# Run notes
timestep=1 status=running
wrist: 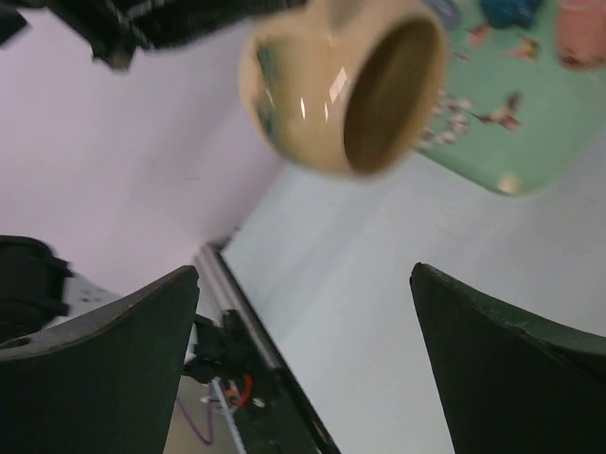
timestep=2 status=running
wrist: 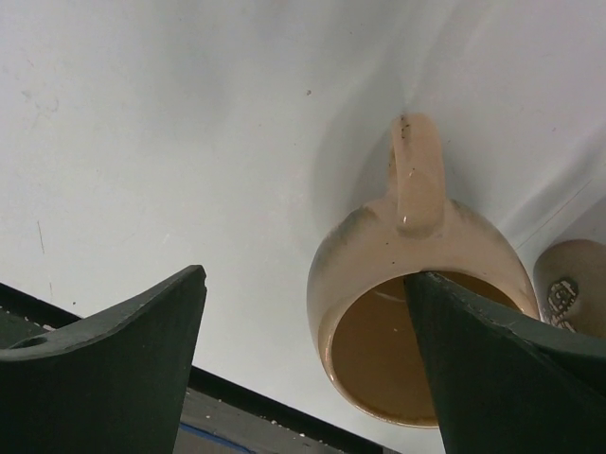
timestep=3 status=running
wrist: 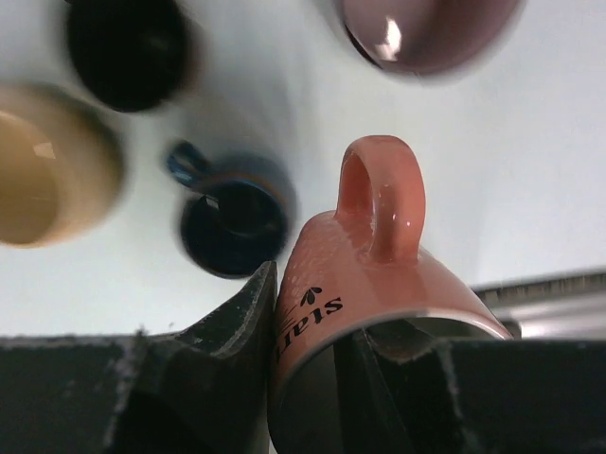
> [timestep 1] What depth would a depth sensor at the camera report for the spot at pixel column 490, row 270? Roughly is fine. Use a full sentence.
The estimated depth of the spot at pixel column 490, row 270 from the camera is 17 inches.
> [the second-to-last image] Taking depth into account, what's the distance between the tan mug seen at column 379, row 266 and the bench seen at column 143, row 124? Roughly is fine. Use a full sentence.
A straight line from the tan mug seen at column 379, row 266 to the bench seen at column 143, row 124 would be 6 inches long.
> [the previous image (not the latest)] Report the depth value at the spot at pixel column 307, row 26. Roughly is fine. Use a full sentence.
The z-distance from the camera to the spot at pixel column 307, row 26 is 7 inches.
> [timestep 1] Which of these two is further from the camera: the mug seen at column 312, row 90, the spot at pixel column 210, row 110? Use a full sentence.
Of the two, the mug seen at column 312, row 90 and the spot at pixel column 210, row 110, the farther is the spot at pixel column 210, row 110.
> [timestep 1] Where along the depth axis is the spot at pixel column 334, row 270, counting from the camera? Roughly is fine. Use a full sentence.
Relative to the camera, the spot at pixel column 334, row 270 sits at a depth of 23 inches.
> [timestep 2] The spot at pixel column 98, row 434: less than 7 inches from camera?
yes
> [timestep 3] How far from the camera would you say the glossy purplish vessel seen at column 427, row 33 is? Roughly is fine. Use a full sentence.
The glossy purplish vessel seen at column 427, row 33 sits 9 inches from the camera.
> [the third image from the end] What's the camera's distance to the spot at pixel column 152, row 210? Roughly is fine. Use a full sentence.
Measured from the camera, the spot at pixel column 152, row 210 is 30 inches away.
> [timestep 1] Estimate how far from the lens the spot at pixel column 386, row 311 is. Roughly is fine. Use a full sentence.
The distance from the camera to the spot at pixel column 386, row 311 is 20 inches.
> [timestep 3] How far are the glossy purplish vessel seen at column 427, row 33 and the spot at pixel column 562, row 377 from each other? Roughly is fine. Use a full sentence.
Taking depth into account, the glossy purplish vessel seen at column 427, row 33 and the spot at pixel column 562, row 377 are 10 inches apart.
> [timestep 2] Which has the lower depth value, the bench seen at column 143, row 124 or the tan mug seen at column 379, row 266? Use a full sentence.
The nearer to the camera, of the bench seen at column 143, row 124 and the tan mug seen at column 379, row 266, is the tan mug.
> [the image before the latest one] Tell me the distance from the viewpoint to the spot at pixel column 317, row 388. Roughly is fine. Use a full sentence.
Judging by eye, the spot at pixel column 317, row 388 is 12 inches from the camera.
